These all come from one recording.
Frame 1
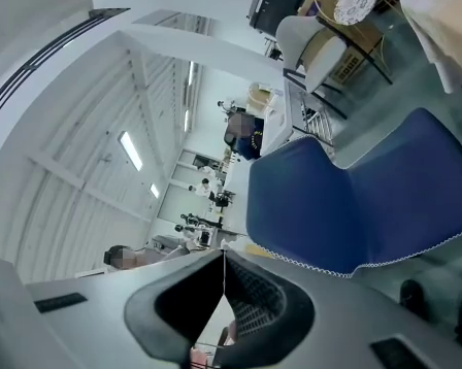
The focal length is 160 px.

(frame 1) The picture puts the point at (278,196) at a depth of 0.43 meters.
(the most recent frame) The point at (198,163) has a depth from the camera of 4.95 meters.
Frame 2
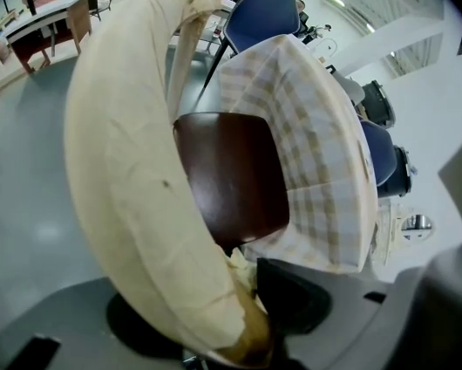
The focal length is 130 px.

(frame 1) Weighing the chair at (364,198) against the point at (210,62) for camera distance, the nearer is the chair at (364,198).
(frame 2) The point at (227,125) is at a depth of 0.34 meters.
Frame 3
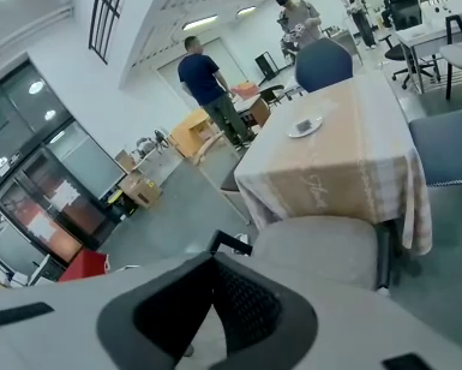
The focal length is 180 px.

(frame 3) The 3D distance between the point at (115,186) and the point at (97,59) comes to 3.05 meters.
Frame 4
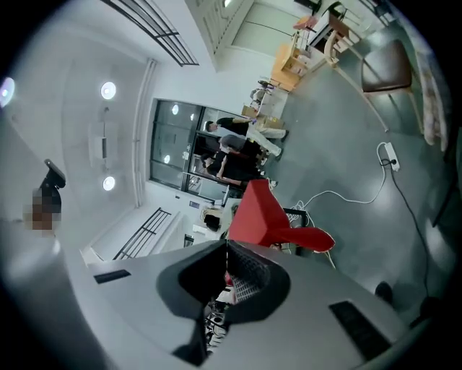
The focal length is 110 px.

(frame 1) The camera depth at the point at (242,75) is 1.38 meters.
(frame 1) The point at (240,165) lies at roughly 4.04 meters from the camera.
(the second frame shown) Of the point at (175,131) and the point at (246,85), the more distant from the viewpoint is the point at (246,85).
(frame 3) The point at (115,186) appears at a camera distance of 3.67 meters.
